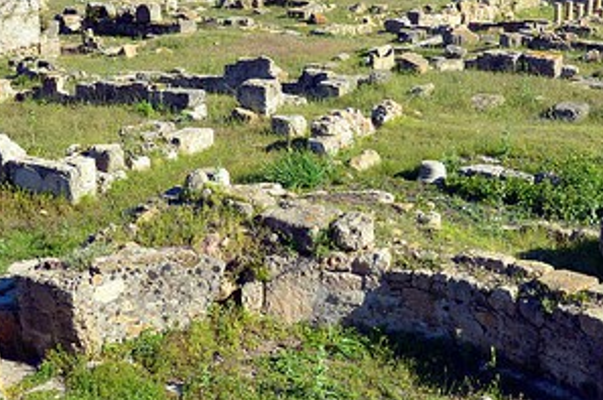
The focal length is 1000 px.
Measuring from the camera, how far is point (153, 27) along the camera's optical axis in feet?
107

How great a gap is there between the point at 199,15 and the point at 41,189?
72.2 ft

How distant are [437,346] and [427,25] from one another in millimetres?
24127

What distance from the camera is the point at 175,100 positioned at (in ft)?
66.5

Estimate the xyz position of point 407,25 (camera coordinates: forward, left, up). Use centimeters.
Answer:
(3249, -342, 563)

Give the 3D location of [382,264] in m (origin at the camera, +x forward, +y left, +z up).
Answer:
(10.27, -0.84, -0.67)

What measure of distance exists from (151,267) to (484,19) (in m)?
28.4

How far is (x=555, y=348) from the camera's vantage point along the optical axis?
9002mm

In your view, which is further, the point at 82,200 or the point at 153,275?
the point at 82,200

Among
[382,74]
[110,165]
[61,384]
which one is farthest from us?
[382,74]

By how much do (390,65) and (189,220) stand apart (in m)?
14.7

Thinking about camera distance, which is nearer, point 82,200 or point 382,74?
point 82,200

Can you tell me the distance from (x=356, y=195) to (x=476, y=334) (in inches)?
132

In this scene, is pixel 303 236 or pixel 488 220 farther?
pixel 488 220

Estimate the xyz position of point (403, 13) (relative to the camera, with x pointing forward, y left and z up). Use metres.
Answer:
(36.19, -3.66, 6.70)

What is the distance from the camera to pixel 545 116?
786 inches

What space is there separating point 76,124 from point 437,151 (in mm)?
7052

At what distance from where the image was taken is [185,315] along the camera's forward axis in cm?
1041

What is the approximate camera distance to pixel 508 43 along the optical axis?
29219 millimetres

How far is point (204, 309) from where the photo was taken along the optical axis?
34.6 ft

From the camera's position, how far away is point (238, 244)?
1098 cm

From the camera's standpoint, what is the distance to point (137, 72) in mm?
25015

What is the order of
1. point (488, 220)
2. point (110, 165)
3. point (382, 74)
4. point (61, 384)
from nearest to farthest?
point (61, 384), point (488, 220), point (110, 165), point (382, 74)
